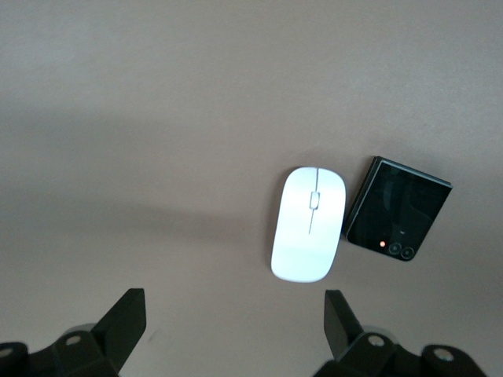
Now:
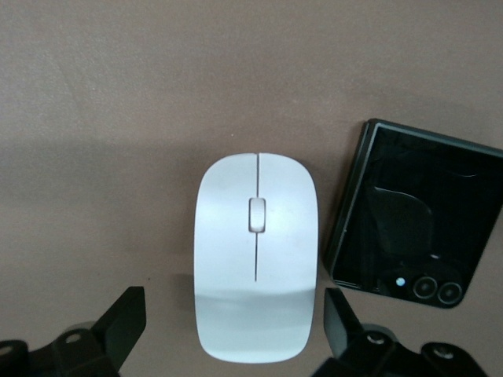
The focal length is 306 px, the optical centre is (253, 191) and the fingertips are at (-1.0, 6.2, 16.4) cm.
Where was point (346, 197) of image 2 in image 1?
[360, 196]
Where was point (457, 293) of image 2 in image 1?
[411, 253]
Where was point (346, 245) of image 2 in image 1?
[356, 221]
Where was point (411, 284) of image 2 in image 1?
[387, 246]
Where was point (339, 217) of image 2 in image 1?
[354, 206]
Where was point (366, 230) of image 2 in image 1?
[368, 214]
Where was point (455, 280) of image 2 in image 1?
[411, 246]
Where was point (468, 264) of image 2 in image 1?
[419, 238]
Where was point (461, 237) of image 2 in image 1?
[417, 224]
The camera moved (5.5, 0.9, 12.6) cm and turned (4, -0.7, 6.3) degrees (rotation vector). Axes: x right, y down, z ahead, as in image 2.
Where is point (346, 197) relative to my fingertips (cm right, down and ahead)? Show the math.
Match in image 1: (360, 196)
Lens distortion: small, but there's too little parallax to triangulate reliably
Estimated depth ~ 14.6 cm
Right of the camera = (x - centre x) * depth / focal length = (346 - 253) * 14.6 / 306 = 4.4 cm
Down from the camera = (y - centre y) * depth / focal length = (197 - 191) * 14.6 / 306 = 0.3 cm
Offset = (right, down, depth) - fingertips = (4.4, 0.3, 14.6) - (-1.0, 6.2, 16.4) = (5.4, -5.9, -1.8) cm
Between the fingers? no
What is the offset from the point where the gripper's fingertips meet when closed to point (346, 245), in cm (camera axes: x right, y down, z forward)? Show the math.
Match in image 1: (356, 221)
Lens distortion: small
With the camera's turn undone = (356, 221) rotated by (-4, 0.7, -6.3) degrees = (365, 231)
Shift in x = 365 - 346 = 19 px
Pixels from centre = 365 - 253 = 112 px
Depth = (focal length * move right - pixels from centre * move ahead) / shift = (306 * 5.5 - 112 * 12.6) / 19 = (1683 - 1411.2) / 19 = 271.8 / 19 = 14.3 cm
Right of the camera = (x - centre x) * depth / focal length = (346 - 253) * 14.3 / 306 = 4.3 cm
Down from the camera = (y - centre y) * depth / focal length = (245 - 191) * 14.3 / 306 = 2.5 cm
Offset = (right, down, depth) - fingertips = (4.3, 2.5, 14.3) - (-1.0, 6.2, 16.4) = (5.3, -3.7, -2.1) cm
Between the fingers? no
